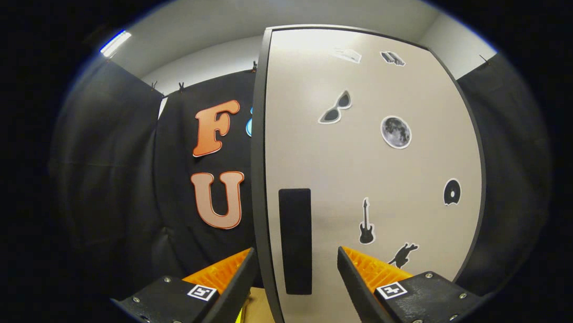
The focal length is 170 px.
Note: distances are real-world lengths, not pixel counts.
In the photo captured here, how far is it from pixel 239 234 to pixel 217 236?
0.425 ft

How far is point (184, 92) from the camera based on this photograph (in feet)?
3.084

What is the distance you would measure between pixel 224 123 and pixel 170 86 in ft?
2.738

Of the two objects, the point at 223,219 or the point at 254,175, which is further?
the point at 223,219

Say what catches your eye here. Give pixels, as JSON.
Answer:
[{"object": "black handle", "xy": [294, 240]}]

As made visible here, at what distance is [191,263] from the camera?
0.668 m

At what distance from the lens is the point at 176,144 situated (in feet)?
2.706

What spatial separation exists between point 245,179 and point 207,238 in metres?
0.400

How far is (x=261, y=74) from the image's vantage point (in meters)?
0.263

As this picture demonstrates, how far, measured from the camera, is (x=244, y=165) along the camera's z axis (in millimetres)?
726

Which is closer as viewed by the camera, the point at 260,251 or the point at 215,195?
the point at 260,251

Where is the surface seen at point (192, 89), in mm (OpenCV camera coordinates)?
(-627, -558, 931)

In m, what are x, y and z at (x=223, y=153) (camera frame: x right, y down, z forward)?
(-0.293, -0.045, 0.762)

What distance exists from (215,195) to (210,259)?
0.394 m

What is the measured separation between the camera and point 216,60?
1087 mm

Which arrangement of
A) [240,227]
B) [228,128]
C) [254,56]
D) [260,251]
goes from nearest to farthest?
[260,251]
[240,227]
[228,128]
[254,56]

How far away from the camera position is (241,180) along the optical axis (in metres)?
0.712

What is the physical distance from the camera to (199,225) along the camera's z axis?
2.354 feet
